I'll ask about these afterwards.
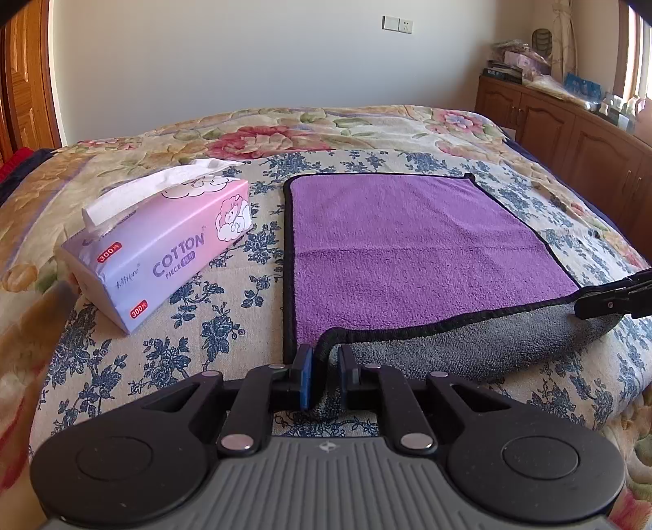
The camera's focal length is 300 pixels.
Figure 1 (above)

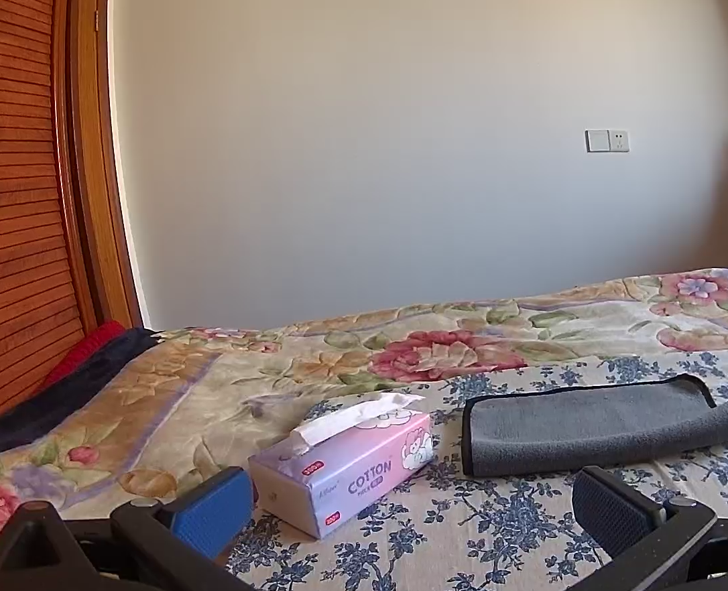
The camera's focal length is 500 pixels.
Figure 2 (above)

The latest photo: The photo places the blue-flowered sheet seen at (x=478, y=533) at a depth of 343 mm.
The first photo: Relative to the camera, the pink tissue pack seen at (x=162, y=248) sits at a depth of 185 mm.
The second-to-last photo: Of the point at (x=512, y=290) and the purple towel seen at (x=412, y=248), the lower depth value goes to the point at (x=512, y=290).
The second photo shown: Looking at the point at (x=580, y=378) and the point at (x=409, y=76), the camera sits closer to the point at (x=580, y=378).
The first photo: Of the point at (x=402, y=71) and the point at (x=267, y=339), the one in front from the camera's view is the point at (x=267, y=339).
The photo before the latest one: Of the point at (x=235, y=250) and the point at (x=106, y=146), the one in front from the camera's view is the point at (x=235, y=250).
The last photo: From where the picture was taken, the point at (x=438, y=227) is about 1780 mm away.
